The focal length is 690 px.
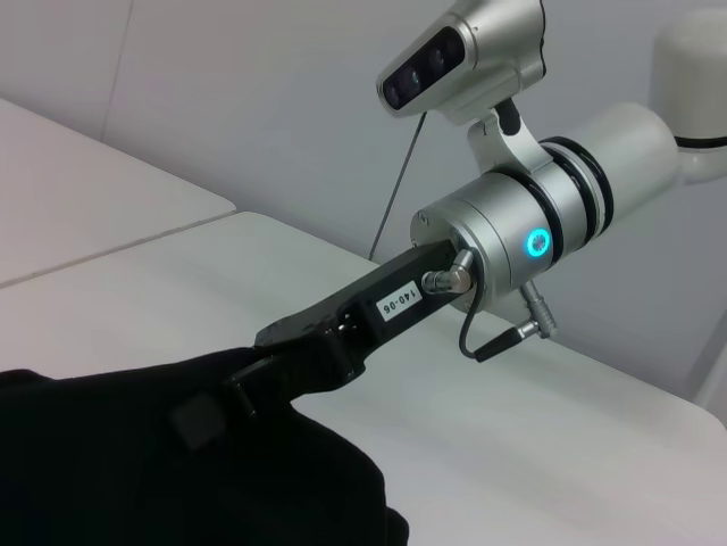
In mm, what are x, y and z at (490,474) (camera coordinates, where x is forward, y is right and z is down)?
(474, 92, 135)

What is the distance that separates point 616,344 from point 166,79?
623mm

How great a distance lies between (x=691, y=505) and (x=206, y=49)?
2.263 feet

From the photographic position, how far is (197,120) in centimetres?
85.9

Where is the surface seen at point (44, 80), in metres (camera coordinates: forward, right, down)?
(0.890, -0.395, -0.251)

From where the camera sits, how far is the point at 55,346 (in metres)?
0.438

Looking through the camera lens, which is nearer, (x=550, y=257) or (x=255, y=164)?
(x=550, y=257)

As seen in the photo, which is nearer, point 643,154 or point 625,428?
point 643,154

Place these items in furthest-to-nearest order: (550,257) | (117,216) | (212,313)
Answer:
(117,216), (212,313), (550,257)

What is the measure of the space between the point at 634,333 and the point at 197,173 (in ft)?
1.841

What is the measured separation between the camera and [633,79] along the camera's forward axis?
733mm

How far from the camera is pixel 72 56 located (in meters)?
0.873

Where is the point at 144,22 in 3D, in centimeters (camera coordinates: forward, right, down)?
(83.9, -25.3, -30.6)

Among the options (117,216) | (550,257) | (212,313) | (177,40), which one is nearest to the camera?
(550,257)

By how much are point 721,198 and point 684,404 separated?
223 millimetres

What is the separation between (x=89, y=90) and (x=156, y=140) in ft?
0.343

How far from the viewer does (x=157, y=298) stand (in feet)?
1.793

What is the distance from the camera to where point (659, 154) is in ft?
1.228

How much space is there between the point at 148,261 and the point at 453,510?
1.119ft

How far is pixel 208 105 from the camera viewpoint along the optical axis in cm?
85.0

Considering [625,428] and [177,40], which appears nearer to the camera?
[625,428]

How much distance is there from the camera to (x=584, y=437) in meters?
0.581

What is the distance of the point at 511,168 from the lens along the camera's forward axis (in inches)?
14.55
